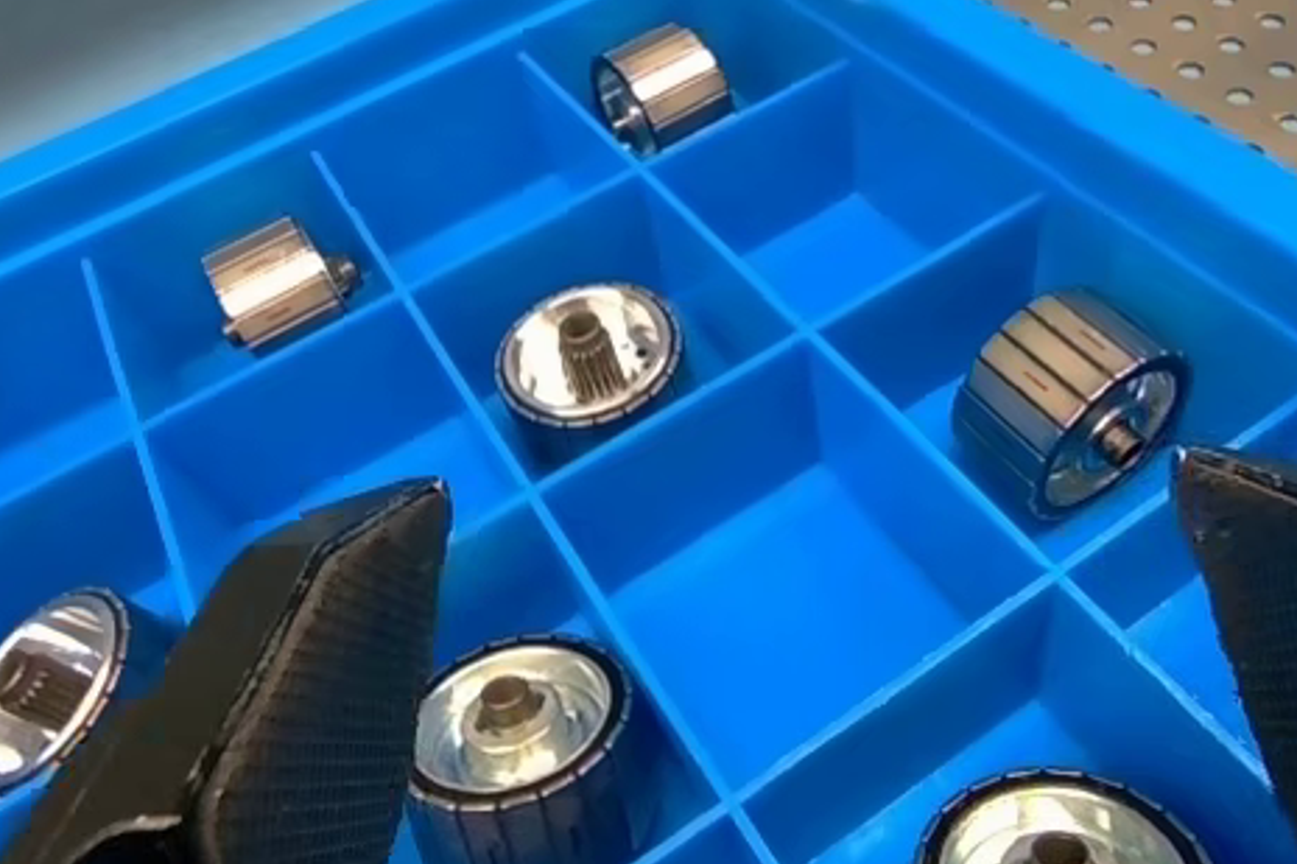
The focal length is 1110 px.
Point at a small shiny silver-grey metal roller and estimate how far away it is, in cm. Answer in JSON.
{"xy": [1071, 390], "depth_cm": 17.1}
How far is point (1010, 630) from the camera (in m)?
0.151
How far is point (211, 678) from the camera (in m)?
0.068
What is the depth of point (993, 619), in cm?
14.7
